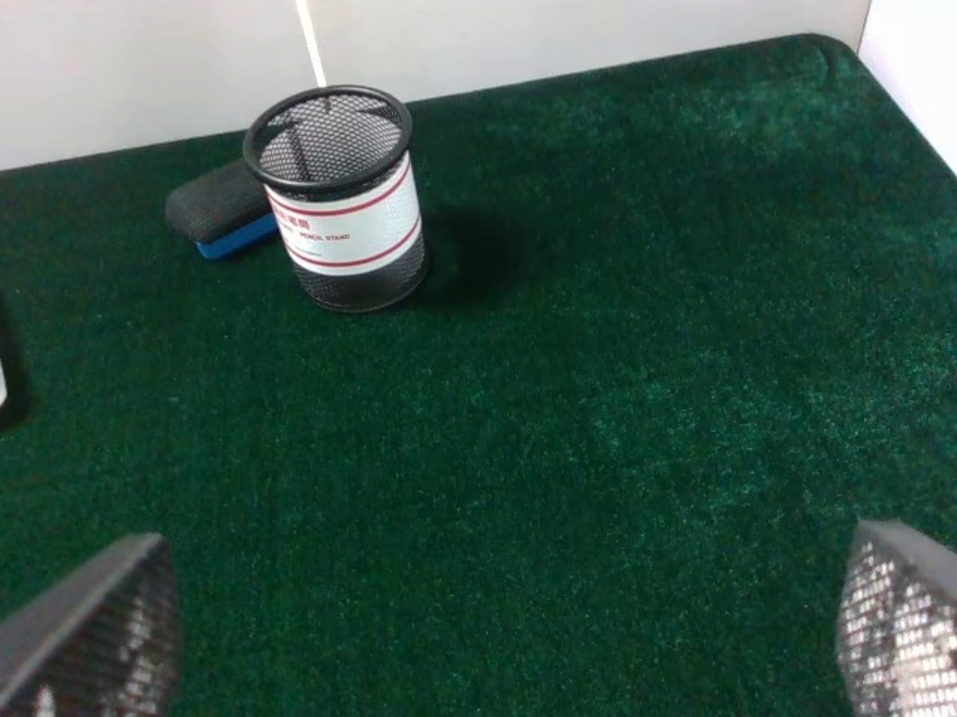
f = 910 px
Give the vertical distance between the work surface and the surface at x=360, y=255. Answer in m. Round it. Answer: 0.04 m.
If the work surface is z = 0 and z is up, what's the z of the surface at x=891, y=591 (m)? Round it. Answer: 0.28 m.
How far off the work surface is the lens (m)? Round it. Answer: 0.38 m.
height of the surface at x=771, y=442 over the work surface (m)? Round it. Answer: 0.00 m.
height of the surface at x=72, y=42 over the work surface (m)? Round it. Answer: 0.08 m.
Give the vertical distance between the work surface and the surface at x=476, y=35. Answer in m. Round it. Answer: 0.04 m.
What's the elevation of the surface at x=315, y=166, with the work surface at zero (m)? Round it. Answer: 0.06 m.
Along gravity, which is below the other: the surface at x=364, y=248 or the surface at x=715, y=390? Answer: The surface at x=715, y=390.
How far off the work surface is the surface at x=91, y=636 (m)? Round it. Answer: 0.30 m.
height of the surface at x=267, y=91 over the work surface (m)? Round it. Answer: 0.02 m.
